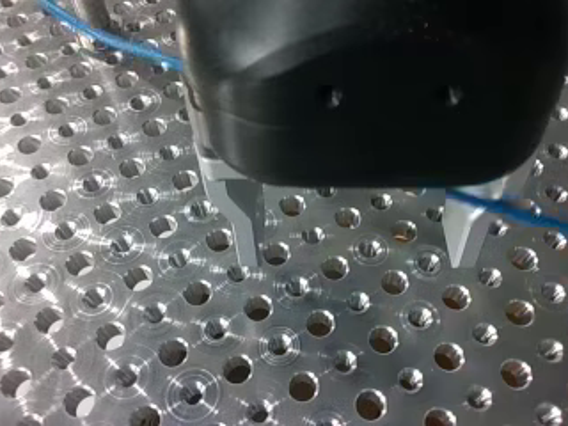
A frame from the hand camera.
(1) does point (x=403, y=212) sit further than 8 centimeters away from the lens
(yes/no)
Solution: yes
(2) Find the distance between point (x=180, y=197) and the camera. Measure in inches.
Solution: The depth of point (x=180, y=197) is 7.6 inches.
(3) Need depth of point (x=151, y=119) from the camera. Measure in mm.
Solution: From where the picture was taken, point (x=151, y=119) is about 213 millimeters away.
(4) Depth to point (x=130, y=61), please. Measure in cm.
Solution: Seen from the camera, point (x=130, y=61) lies at a depth of 22.9 centimeters.
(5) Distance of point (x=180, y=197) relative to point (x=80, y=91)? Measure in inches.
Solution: In the real scene, point (x=80, y=91) and point (x=180, y=197) are separated by 2.6 inches, point to point.
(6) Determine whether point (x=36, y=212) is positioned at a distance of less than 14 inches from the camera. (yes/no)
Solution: yes
